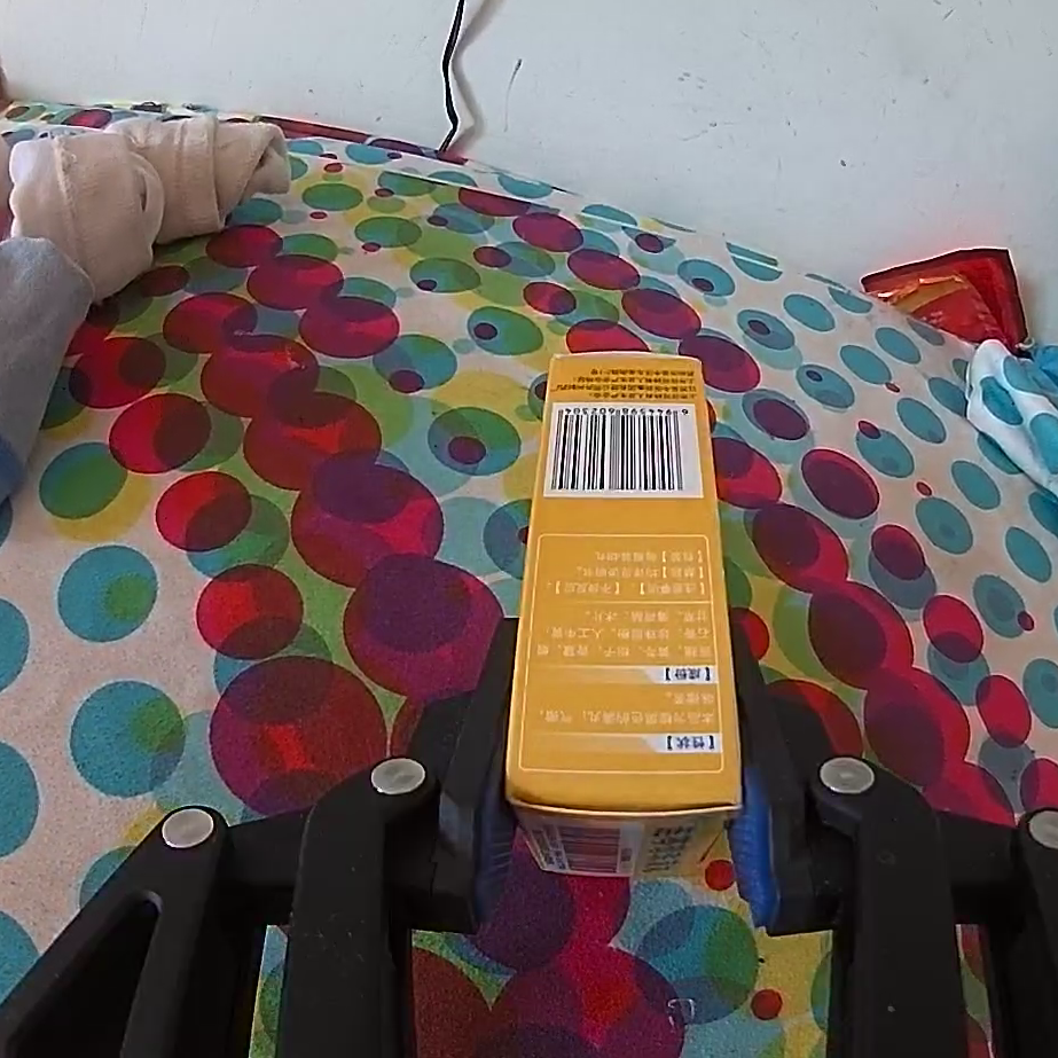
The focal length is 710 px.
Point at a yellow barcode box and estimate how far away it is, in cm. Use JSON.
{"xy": [624, 759], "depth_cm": 7.9}
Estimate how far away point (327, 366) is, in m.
0.181
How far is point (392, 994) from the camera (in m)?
0.046
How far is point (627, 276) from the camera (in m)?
0.255
